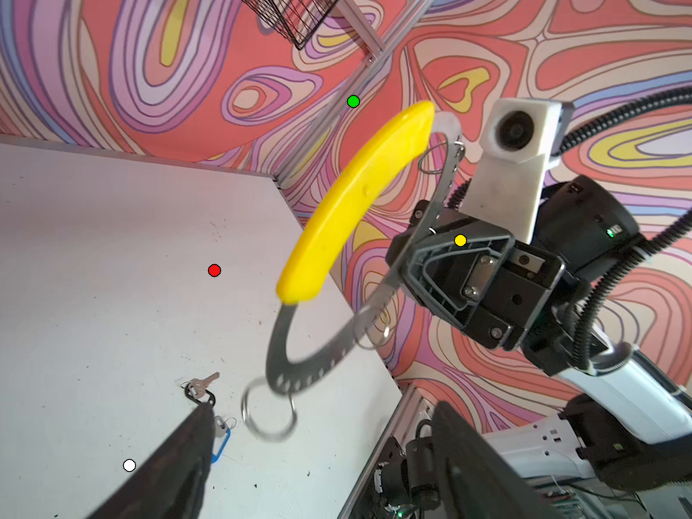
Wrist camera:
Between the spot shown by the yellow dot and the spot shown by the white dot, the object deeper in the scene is the spot shown by the white dot.
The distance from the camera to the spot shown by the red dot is 55 centimetres.
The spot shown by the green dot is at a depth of 83 centimetres.
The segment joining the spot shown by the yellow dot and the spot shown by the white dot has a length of 42 centimetres.
